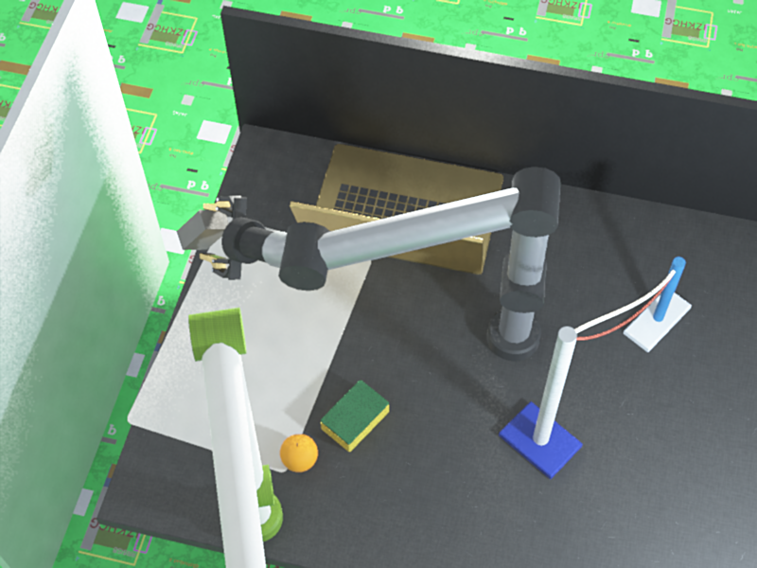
<question>Say which is more distant from the camera: the laptop at [398, 194] or the block at [202, 230].</question>
<answer>The laptop.</answer>
<question>Say which is more distant from the camera: the spot at pixel [502, 204] or the sponge at [355, 416].</question>
<answer>The sponge at [355, 416].</answer>
<question>I need the actual distance from the spot at pixel [527, 342] to the laptop at [398, 194], not the on-screen one.</question>
<answer>0.40 metres.</answer>
<question>1.4 metres: is the spot at pixel [755, 352] farther than that from the camera? Answer yes or no.</question>
<answer>Yes.</answer>
<question>What is the distance between the camera and the spot at pixel [404, 159]?</question>
<answer>2.41 metres.</answer>
